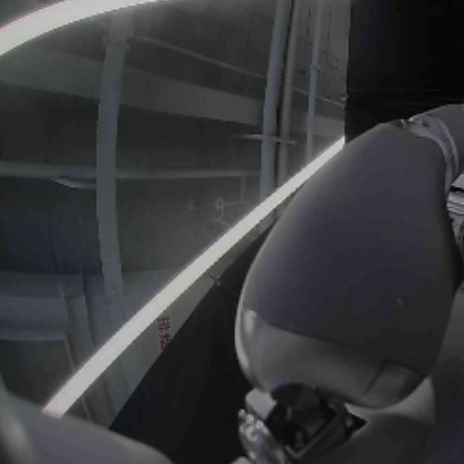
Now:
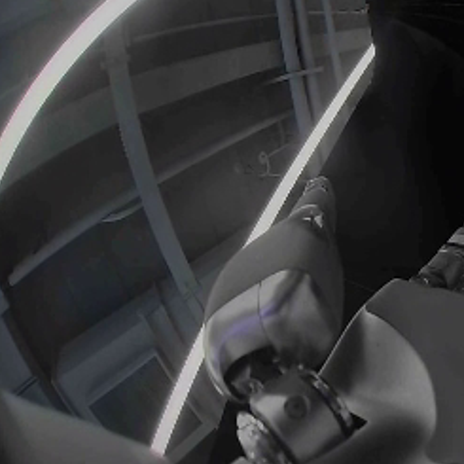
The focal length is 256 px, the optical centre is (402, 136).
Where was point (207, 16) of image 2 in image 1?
[205, 50]
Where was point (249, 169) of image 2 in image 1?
[203, 210]
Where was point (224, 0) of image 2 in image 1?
[224, 44]
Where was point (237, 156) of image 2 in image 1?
[196, 192]
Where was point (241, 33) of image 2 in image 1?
[230, 80]
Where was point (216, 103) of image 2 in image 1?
[191, 133]
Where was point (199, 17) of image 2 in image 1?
[199, 48]
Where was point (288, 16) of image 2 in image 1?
[276, 83]
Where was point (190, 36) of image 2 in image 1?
[185, 60]
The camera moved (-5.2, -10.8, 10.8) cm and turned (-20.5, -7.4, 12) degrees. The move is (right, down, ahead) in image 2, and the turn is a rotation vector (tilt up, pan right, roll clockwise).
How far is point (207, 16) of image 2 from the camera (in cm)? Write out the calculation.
Match in image 1: (205, 50)
Lens distortion: too large to triangulate
Estimated depth ≈ 166.6 cm
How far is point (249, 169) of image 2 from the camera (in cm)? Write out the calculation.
Match in image 1: (203, 210)
Lens distortion: too large to triangulate
Estimated depth ≈ 219.6 cm
